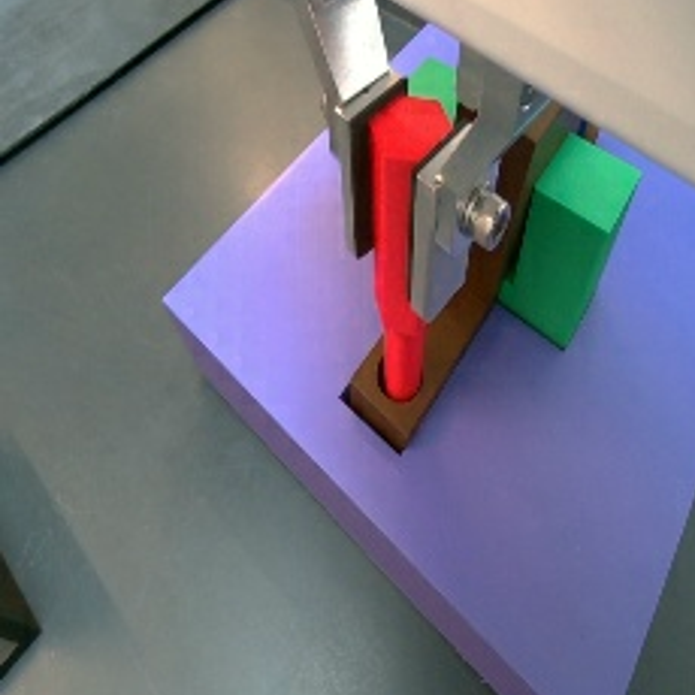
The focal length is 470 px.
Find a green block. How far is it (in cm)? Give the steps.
Pixel: (578, 206)
Edges: (527, 225), (606, 256)
Size in pixels = sqrt((606 - 527)**2 + (256 - 225)**2) = 85 px
Actual size ~ 3.0 cm
Depth = focal length * actual size / size in pixels = 470 * 3.0 / 85 = 16.6 cm
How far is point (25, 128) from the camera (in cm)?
36.9
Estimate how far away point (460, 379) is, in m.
0.207
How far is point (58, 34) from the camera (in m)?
0.380
